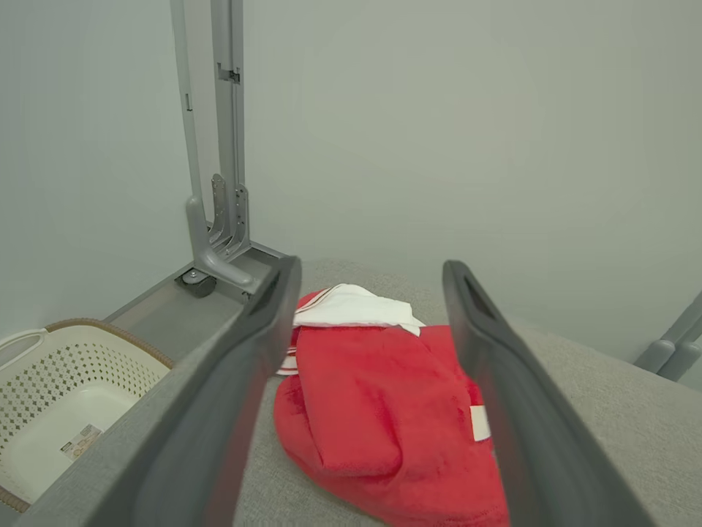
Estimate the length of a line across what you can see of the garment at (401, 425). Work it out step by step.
Actual size ≈ 14.2 cm
Edges: (276, 426), (472, 425)
Apparent size = √((472 − 276)² + (426 − 425)²) = 196 px
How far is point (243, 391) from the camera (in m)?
0.069
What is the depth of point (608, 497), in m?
0.050
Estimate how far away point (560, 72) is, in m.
0.519
